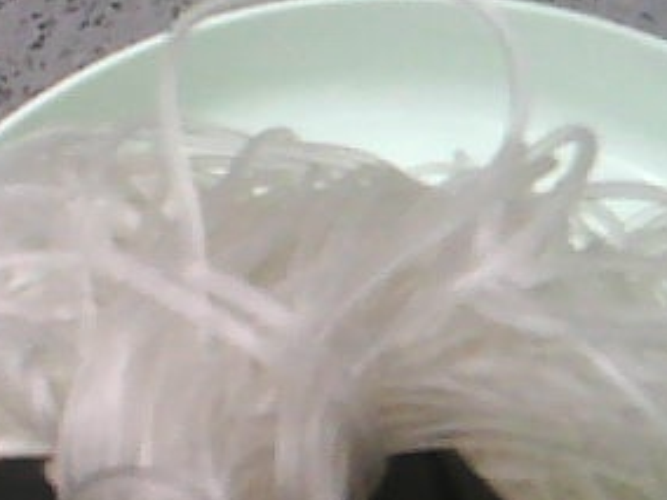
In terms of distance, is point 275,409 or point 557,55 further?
point 557,55

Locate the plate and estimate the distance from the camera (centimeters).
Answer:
(383, 78), 19.9 centimeters

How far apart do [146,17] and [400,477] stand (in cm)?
12.4

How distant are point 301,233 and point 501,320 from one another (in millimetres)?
24

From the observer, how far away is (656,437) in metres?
0.138

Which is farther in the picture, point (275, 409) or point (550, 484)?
point (550, 484)

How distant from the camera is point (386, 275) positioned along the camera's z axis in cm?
12.4

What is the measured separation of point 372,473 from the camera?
11.0cm

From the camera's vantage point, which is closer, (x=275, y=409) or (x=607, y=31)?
(x=275, y=409)

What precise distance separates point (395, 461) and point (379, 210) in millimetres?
31

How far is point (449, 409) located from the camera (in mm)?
124

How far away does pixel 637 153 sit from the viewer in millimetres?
197

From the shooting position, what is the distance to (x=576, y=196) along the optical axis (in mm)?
184

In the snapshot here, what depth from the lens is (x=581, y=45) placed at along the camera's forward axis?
195 millimetres

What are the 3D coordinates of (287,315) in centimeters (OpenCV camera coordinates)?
(-0.5, 0.7, 11.7)

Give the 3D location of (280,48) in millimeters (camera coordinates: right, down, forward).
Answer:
(-9, -34, 192)

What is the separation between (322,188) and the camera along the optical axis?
5.16 inches
